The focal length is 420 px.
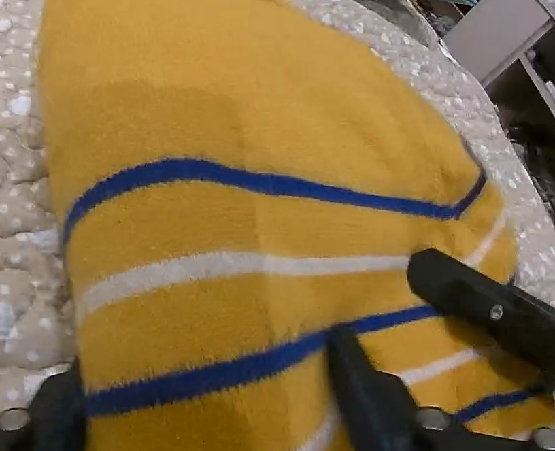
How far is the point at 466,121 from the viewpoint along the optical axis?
1.183 feet

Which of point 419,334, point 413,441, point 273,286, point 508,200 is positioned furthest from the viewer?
point 508,200

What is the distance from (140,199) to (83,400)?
48 millimetres

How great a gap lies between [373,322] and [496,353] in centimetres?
8.3

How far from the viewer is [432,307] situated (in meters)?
0.173

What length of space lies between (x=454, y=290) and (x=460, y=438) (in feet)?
0.361

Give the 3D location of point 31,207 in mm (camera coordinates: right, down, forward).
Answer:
(-88, -7, 132)

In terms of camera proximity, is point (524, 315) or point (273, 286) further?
point (524, 315)

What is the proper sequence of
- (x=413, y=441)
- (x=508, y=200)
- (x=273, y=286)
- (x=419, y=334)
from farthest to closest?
(x=508, y=200)
(x=419, y=334)
(x=273, y=286)
(x=413, y=441)

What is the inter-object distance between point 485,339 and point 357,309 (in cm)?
8.7

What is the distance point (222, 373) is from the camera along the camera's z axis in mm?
83

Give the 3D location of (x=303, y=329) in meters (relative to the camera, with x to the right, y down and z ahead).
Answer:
(0.007, 0.026, 0.104)

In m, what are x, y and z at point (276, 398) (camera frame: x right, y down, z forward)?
(0.000, 0.037, 0.086)

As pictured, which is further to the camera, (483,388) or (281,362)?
(483,388)

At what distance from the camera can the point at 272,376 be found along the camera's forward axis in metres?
0.088

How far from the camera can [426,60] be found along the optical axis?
361 millimetres

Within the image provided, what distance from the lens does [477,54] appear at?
1467 millimetres

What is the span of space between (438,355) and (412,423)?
0.090 m

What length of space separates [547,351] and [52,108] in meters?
0.226

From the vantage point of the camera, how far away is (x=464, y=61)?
1523 mm

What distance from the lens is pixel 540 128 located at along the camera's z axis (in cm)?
144.1

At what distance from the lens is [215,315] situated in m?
0.088

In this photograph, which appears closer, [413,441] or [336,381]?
[413,441]
